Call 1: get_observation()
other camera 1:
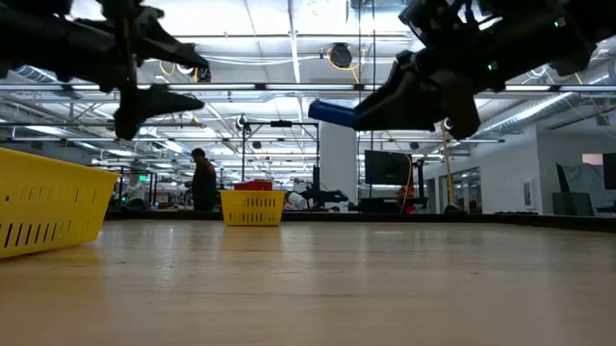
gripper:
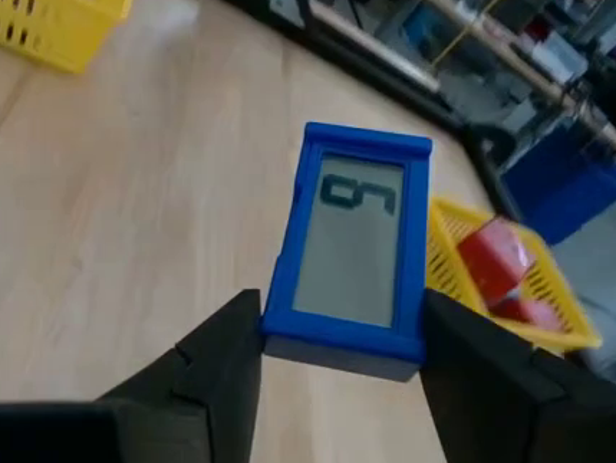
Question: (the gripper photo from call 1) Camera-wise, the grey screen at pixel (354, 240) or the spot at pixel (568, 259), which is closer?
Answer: grey screen at pixel (354, 240)

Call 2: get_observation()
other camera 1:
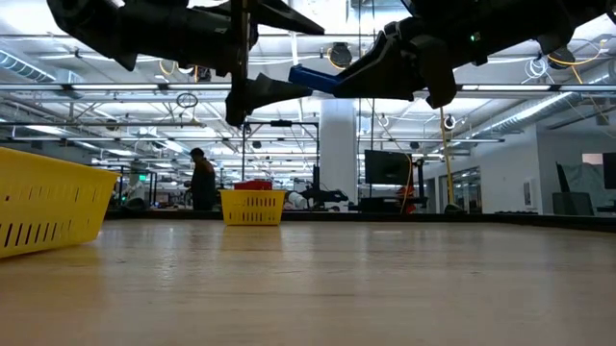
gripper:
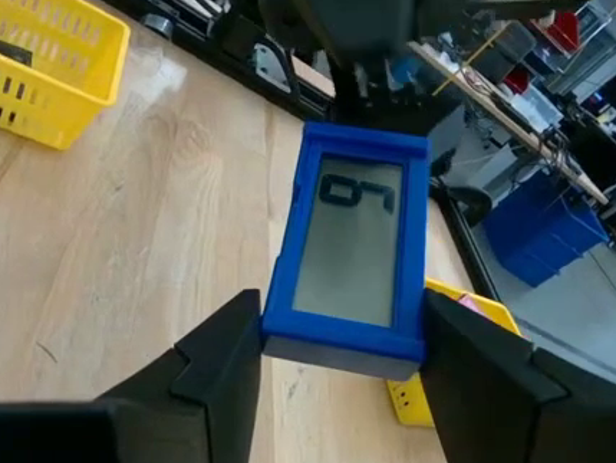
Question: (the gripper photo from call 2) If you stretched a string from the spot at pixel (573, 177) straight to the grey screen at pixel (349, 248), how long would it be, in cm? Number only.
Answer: 280.1

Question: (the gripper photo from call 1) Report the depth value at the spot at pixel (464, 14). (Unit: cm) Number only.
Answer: 202.3

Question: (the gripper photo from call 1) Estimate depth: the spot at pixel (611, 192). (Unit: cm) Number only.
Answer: 293.1

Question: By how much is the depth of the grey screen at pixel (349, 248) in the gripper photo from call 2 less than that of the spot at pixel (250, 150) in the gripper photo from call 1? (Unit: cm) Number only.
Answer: 24.7

